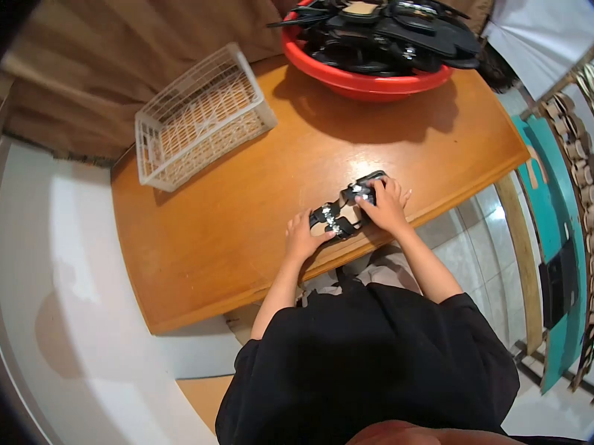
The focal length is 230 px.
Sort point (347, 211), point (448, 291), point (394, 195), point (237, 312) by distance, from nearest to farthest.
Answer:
point (448, 291), point (394, 195), point (347, 211), point (237, 312)

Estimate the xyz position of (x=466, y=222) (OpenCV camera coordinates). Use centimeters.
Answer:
(102.1, 0.2, 111.1)

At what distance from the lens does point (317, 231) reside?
1.775ft

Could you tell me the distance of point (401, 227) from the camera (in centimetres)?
42.3

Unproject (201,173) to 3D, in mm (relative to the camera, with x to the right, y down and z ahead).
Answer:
(-304, -154, 667)

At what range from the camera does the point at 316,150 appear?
23.48 inches

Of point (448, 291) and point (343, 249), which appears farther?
point (343, 249)

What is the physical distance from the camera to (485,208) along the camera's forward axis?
1.083 metres

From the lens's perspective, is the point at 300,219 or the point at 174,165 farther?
the point at 174,165

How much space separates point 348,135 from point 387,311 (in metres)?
0.454

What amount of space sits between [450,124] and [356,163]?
314 mm

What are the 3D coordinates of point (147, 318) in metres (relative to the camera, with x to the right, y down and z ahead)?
(-0.590, 0.369, 0.690)

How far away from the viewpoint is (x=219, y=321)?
4.075ft

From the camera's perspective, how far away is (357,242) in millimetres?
556

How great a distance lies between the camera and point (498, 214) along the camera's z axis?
40.32 inches

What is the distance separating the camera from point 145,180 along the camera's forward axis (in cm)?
55.8

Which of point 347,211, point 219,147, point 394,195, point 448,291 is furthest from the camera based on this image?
point 219,147

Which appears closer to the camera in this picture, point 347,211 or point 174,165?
point 347,211

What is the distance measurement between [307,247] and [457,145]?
0.500 metres

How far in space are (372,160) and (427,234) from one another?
3.156 feet

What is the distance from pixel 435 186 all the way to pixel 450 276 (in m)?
0.265

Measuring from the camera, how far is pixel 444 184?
500 millimetres

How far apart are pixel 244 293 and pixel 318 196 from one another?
340 millimetres
